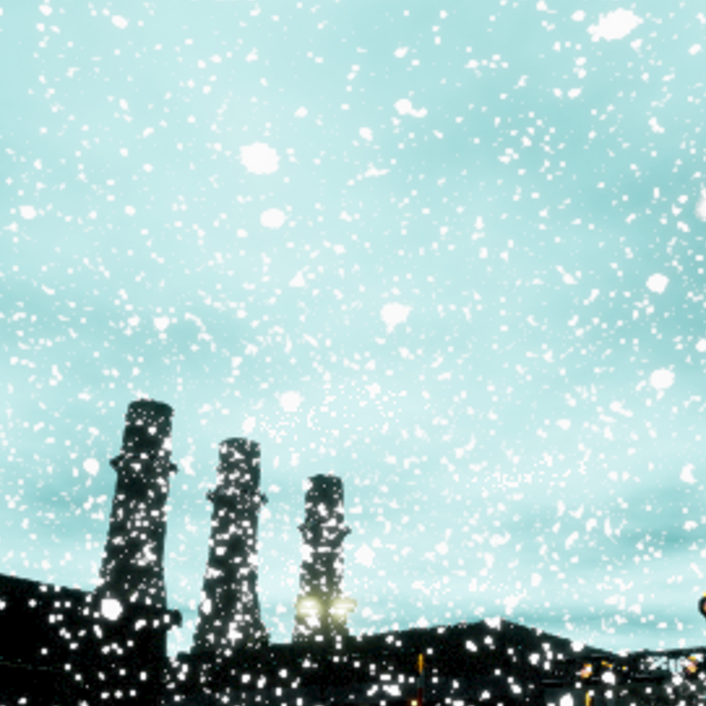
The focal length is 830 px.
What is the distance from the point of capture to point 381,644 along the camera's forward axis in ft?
134

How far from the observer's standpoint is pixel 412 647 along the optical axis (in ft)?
130

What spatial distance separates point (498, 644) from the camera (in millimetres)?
36753

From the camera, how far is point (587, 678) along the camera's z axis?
31.9 meters

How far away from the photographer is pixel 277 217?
6174 mm
